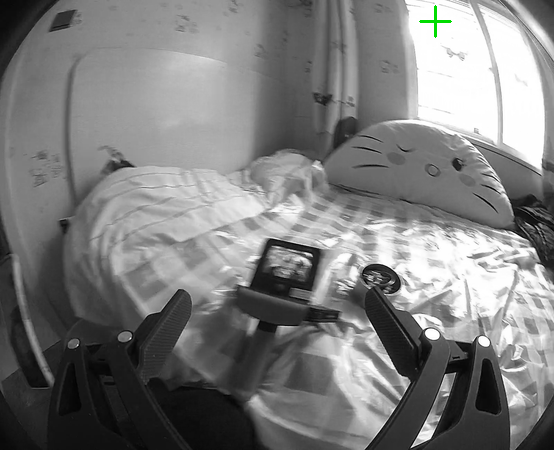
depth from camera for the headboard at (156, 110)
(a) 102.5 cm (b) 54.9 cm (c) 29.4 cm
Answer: b
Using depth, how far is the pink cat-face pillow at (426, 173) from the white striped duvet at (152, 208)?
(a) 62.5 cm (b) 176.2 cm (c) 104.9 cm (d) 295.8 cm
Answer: c
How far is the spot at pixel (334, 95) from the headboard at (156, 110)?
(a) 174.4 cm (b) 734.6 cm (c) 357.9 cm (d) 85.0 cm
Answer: d
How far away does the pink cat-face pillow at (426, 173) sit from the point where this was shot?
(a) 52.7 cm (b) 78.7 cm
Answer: b
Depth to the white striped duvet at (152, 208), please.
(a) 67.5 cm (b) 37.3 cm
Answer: b
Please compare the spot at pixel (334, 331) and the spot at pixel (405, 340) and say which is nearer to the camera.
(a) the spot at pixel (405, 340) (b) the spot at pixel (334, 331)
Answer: a
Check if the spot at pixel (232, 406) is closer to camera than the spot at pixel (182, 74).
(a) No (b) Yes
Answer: b
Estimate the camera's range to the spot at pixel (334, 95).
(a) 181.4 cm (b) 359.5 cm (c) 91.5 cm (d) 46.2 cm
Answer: c
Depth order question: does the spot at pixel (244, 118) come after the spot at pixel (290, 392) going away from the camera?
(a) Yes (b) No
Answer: a
